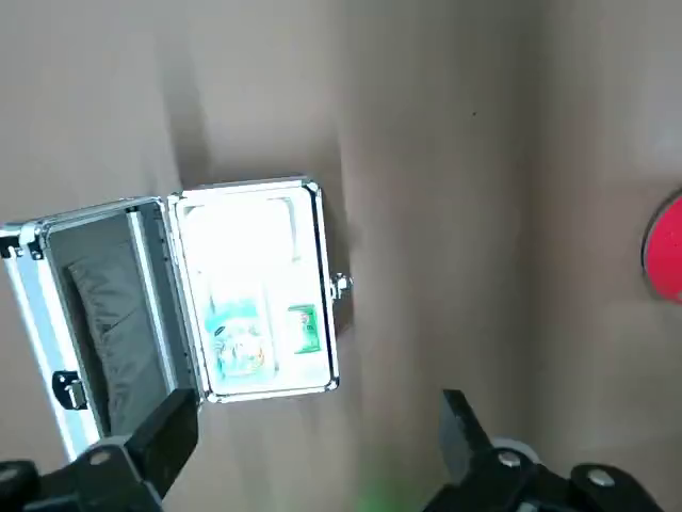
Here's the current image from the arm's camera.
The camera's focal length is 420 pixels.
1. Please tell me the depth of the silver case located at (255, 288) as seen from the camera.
Roughly 49.1 centimeters from the viewpoint.
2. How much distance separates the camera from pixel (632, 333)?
64.5 centimeters.
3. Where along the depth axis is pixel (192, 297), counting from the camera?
Estimated at 47.3 centimeters.
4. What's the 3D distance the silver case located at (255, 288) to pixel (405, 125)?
About 28.6 centimeters, straight-line.
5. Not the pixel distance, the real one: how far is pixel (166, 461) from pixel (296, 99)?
Roughly 48.5 centimeters.
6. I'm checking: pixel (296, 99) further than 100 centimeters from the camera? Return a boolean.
False
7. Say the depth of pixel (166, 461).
Maybe 11.9 centimeters.
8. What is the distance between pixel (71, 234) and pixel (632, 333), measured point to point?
That's roughly 75.8 centimeters.
